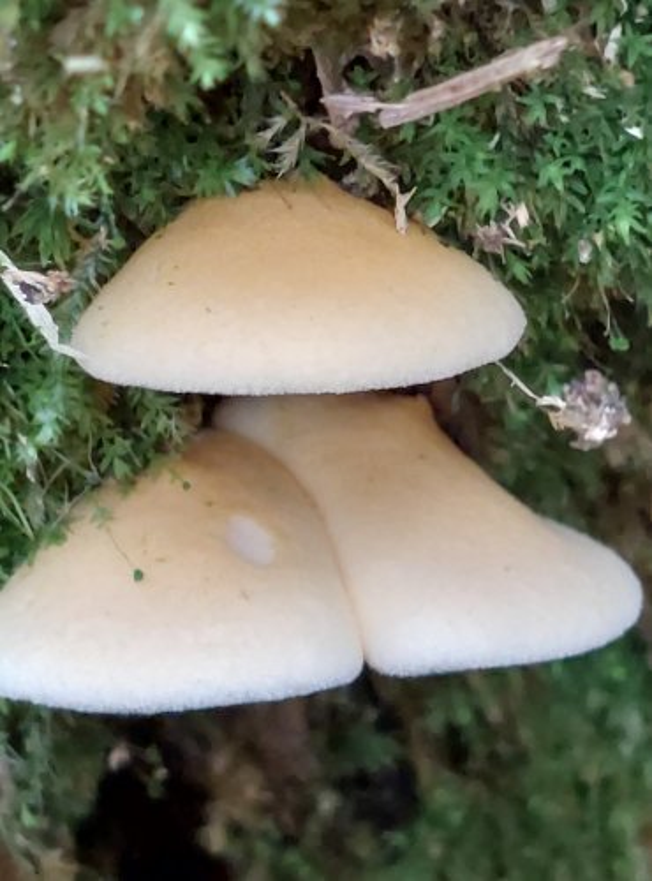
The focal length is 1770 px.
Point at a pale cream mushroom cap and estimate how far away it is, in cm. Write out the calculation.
Location: (295, 302)
Opposite edges: (90, 305), (513, 298)
Size in pixels = sqrt((513 - 90)**2 + (305 - 298)**2) = 423 px
Real size ~ 3.8 cm
Depth = focal length * real size / size in pixels = 1770 * 3.8 / 423 = 15.9 cm
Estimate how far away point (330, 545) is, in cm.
17.5
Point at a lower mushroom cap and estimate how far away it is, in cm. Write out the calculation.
Location: (437, 540)
Opposite edges: (229, 402), (585, 649)
Size in pixels = sqrt((585 - 229)**2 + (649 - 402)**2) = 433 px
Real size ~ 4.3 cm
Depth = focal length * real size / size in pixels = 1770 * 4.3 / 433 = 17.6 cm
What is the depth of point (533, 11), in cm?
16.8
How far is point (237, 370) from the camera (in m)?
0.152
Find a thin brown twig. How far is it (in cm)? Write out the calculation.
Location: (455, 85)
Opposite edges: (330, 111), (570, 44)
Size in pixels = sqrt((570 - 330)**2 + (111 - 44)**2) = 249 px
Real size ~ 2.2 cm
Depth = focal length * real size / size in pixels = 1770 * 2.2 / 249 = 15.6 cm
